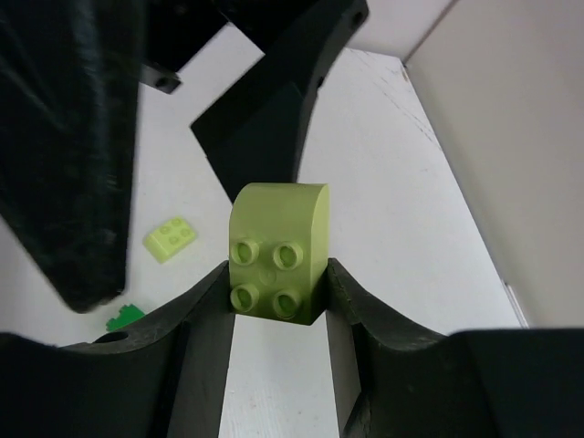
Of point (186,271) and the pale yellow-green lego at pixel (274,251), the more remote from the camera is point (186,271).
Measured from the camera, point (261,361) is 39.4 cm away.
